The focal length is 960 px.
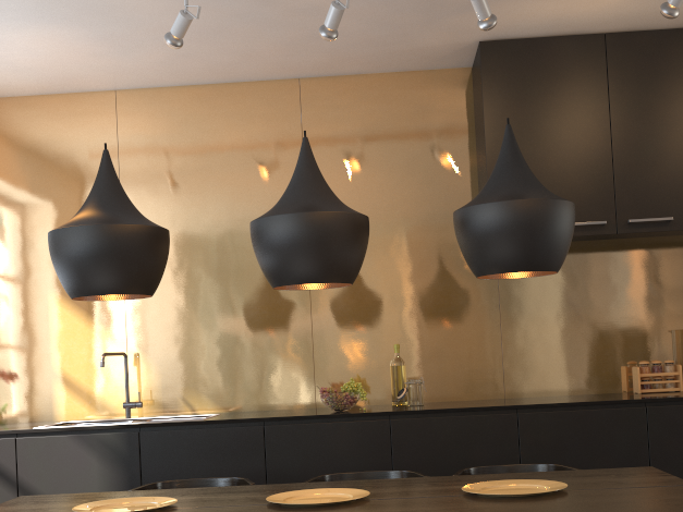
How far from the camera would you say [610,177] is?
5022mm

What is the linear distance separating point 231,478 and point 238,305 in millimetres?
1561

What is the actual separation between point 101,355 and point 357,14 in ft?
7.34

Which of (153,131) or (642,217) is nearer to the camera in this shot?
(642,217)

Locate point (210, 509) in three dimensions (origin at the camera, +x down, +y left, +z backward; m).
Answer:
(0.85, 0.44, -3.17)

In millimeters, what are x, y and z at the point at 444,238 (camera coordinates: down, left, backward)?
(-100, -590, -5507)

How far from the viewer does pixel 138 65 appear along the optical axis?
5278 mm

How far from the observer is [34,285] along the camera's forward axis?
5.60 metres

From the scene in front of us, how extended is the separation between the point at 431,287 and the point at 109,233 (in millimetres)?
2652

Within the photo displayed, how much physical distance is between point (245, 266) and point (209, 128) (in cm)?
83

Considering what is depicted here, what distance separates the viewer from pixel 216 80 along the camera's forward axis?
5605 mm

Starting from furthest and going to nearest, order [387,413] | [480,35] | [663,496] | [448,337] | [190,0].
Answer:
1. [448,337]
2. [480,35]
3. [387,413]
4. [190,0]
5. [663,496]

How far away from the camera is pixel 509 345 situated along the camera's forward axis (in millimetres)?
5425

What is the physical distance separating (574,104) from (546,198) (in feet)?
6.95

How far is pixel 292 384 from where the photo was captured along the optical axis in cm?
546

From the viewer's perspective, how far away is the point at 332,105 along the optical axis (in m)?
5.62

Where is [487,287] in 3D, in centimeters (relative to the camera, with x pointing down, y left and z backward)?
(18, -83, -547)

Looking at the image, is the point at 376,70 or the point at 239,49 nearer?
the point at 239,49

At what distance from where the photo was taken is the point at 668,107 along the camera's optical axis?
5.04 meters

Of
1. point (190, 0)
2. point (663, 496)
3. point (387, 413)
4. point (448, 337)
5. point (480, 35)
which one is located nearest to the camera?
point (663, 496)

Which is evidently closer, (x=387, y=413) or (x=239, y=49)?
(x=387, y=413)

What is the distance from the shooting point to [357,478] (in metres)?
4.08

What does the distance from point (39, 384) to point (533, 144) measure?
3078 mm
